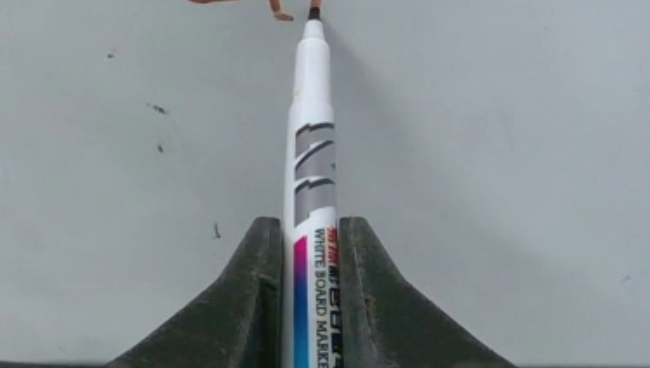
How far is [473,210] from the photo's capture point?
22.7 centimetres

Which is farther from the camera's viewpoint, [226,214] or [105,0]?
[226,214]

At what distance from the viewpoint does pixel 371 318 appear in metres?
0.093

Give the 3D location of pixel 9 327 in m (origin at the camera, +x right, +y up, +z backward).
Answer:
(-0.110, -0.050, -0.263)

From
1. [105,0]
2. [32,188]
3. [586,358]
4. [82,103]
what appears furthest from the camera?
[586,358]

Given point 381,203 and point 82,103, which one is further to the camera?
point 381,203

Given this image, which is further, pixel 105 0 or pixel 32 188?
pixel 32 188

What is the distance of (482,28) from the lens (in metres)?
0.186

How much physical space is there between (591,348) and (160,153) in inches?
6.55

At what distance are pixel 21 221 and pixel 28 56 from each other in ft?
0.200

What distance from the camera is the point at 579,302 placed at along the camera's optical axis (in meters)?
0.254

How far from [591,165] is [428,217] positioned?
4.9cm

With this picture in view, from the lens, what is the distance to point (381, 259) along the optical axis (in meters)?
0.118

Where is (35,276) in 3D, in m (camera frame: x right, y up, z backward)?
(-0.095, -0.030, -0.248)

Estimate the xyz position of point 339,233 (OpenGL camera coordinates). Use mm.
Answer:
(2, -9, -133)

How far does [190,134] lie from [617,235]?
5.21 inches

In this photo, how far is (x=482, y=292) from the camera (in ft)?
0.826

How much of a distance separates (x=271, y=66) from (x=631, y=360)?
0.176 metres

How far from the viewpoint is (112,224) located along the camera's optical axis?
0.233 m

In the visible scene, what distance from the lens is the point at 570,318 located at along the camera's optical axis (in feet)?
0.853

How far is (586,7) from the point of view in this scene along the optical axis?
0.596 feet

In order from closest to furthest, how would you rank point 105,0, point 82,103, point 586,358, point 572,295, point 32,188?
point 105,0
point 82,103
point 32,188
point 572,295
point 586,358
